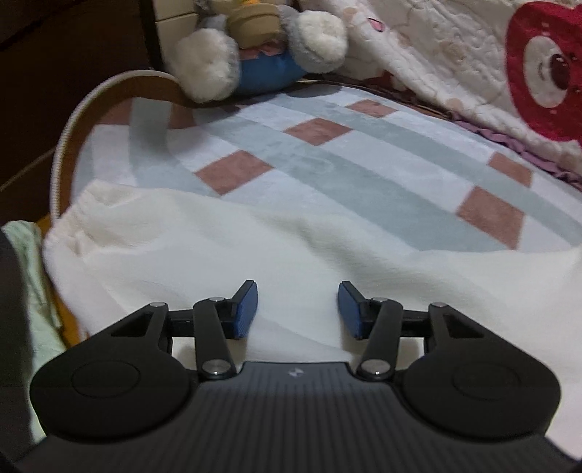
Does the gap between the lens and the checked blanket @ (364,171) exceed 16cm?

Yes

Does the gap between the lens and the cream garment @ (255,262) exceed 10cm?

Yes

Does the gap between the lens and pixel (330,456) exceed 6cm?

No

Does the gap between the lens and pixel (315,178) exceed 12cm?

Yes

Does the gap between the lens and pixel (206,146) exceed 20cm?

Yes

